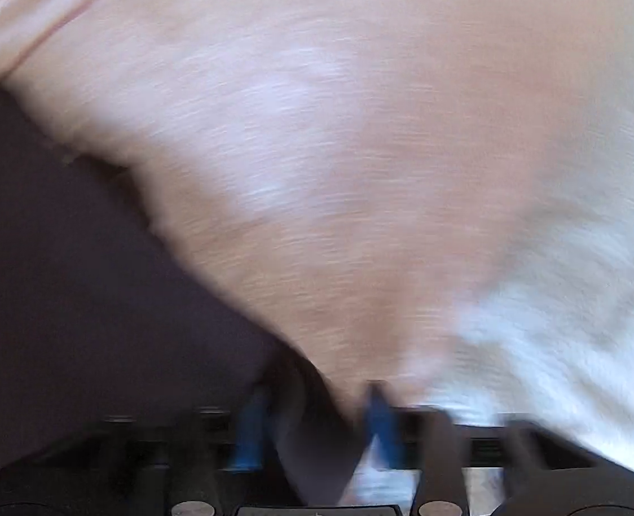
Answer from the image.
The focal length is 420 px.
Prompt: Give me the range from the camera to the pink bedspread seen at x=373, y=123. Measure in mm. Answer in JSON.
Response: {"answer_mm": 212}

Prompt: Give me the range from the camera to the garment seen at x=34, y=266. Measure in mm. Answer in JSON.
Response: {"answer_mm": 165}

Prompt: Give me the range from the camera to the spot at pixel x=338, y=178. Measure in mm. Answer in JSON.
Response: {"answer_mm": 202}

